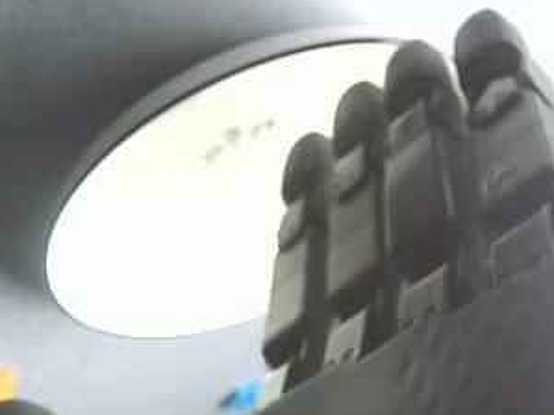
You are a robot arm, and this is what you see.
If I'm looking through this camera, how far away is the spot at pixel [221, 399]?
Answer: Around 53.9 centimeters.
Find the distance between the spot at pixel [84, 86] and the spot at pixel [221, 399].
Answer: Estimated: 40.0 centimeters.
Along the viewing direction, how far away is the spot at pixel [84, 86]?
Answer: Depth: 19.7 centimeters.
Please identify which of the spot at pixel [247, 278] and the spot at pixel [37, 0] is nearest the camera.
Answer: The spot at pixel [37, 0].
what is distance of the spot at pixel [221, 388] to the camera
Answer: Around 51.2 centimeters.
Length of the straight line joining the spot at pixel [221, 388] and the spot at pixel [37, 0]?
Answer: Looks like 40.0 centimeters.
